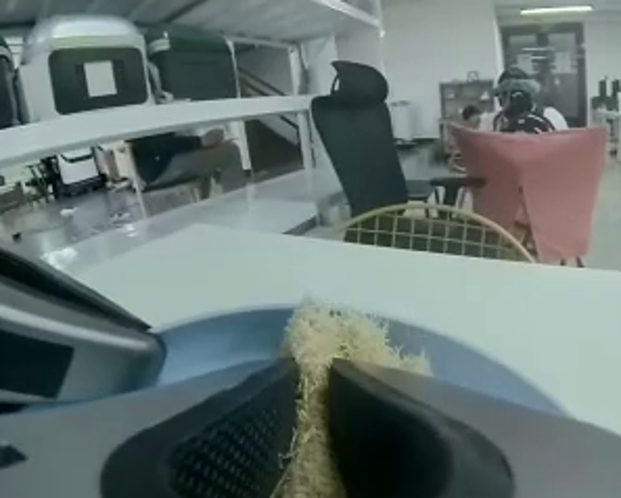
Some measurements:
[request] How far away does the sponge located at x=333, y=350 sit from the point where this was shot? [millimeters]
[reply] about 115 mm
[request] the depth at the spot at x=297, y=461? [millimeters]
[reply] about 113 mm
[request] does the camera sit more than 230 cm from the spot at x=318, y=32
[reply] nope
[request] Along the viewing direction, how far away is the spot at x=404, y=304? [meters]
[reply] about 0.319 m
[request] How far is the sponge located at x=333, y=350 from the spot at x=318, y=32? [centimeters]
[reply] about 185.1 cm
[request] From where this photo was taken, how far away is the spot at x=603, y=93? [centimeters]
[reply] about 362.7 cm
